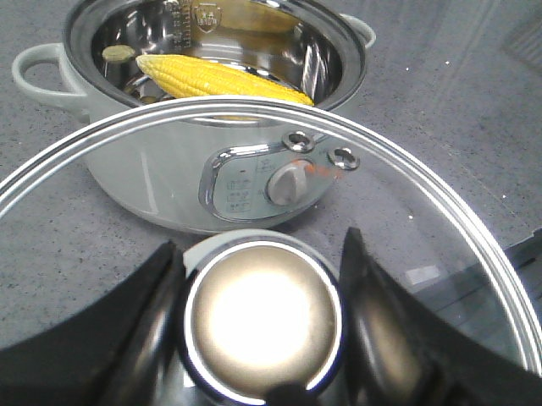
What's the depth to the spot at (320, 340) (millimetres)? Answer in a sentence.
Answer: The estimated depth of the spot at (320, 340) from the camera is 98 millimeters.
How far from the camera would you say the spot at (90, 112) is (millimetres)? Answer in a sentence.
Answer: The range from the camera to the spot at (90, 112) is 294 millimeters.
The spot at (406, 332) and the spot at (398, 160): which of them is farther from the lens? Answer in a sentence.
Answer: Given the spot at (406, 332) and the spot at (398, 160), the farther one from the lens is the spot at (398, 160).
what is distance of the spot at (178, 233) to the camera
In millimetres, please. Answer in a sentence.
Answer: Measured from the camera, the spot at (178, 233) is 365 millimeters away.
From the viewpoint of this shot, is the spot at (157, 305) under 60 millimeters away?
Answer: No.
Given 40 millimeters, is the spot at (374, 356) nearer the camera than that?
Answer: No.
